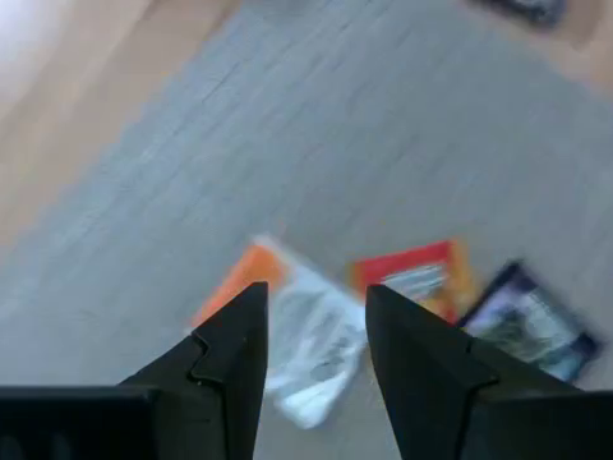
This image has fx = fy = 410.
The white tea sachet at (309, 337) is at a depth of 8.5 inches.
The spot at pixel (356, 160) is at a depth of 9.6 inches.
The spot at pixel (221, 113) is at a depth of 9.6 inches.
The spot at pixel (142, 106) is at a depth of 9.5 inches.
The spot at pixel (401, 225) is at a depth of 9.3 inches.
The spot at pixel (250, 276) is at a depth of 8.8 inches.
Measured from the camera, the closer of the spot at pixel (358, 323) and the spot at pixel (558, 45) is the spot at pixel (358, 323).
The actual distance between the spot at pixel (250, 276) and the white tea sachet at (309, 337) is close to 1.8 inches.
